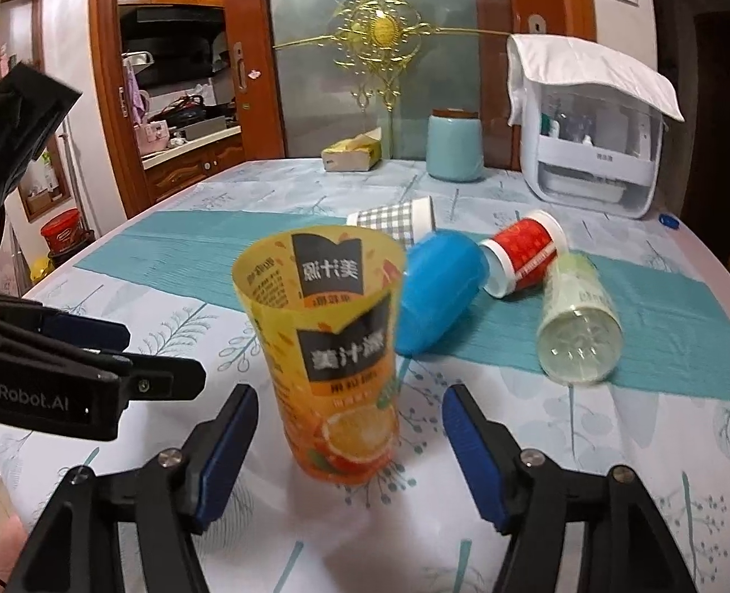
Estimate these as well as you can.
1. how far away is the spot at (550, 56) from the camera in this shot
It's 36.8 centimetres away.
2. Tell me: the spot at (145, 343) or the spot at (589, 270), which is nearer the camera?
The spot at (589, 270), I think.
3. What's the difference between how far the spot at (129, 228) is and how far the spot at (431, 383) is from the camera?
31.6 centimetres behind.
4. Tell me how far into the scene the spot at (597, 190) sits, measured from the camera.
47.4 centimetres.
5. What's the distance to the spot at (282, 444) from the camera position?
The camera is 19.3 centimetres from the spot at (282, 444).
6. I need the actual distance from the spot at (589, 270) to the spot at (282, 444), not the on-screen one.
~26.0 centimetres
